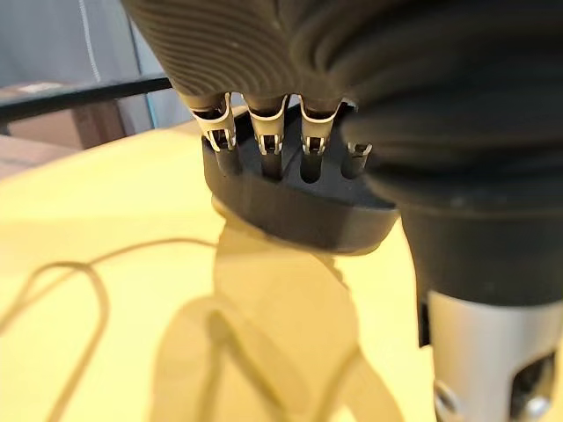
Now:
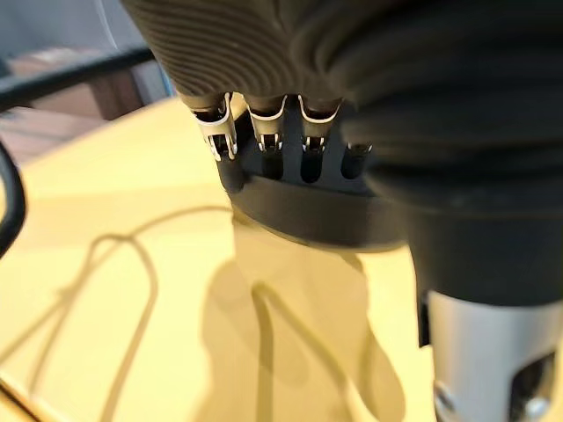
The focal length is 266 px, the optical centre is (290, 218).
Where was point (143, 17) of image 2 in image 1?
on the gripper
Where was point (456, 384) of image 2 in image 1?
on the gripper
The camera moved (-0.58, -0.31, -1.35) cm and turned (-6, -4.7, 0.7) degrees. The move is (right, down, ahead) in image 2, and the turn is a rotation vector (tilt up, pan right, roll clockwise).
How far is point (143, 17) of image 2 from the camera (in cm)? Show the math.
Match in image 1: it moves with the camera, so can't triangulate
Depth ≈ 6.8 cm
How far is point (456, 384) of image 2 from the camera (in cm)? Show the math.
Match in image 1: it moves with the camera, so can't triangulate
Depth ≈ 7.2 cm
